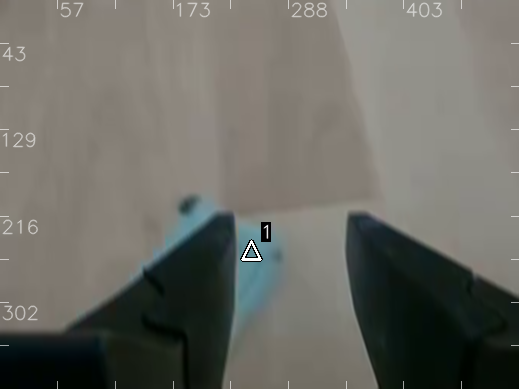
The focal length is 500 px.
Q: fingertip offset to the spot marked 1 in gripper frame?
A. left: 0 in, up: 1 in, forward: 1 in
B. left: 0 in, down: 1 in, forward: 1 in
B. left: 0 in, down: 1 in, forward: 1 in
